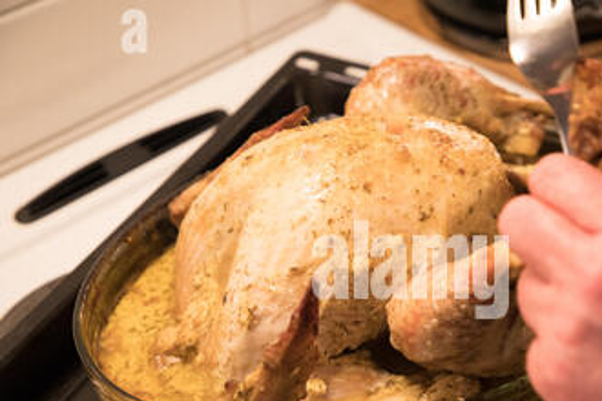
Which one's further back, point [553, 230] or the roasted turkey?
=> the roasted turkey
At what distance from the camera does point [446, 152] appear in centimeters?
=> 88.0 centimetres
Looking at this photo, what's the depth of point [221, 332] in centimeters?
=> 85.1 centimetres
